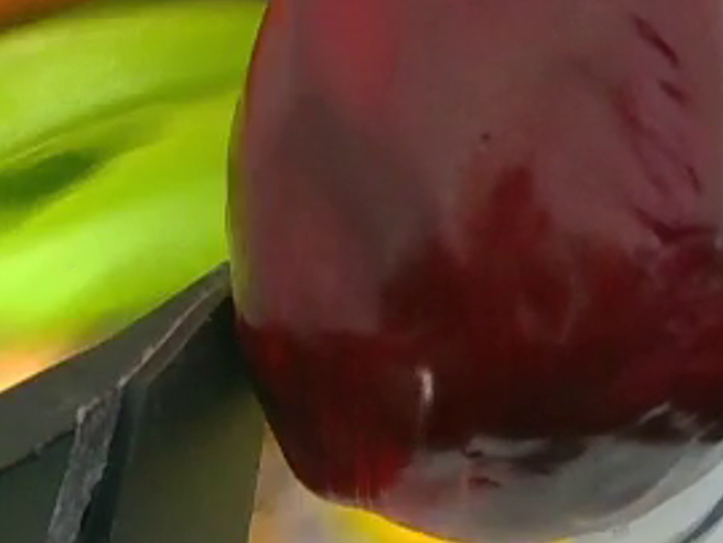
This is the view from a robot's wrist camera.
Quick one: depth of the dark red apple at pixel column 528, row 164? 9.8cm
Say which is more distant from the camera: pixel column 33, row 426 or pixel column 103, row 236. pixel column 103, row 236
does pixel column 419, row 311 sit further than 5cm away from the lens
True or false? true
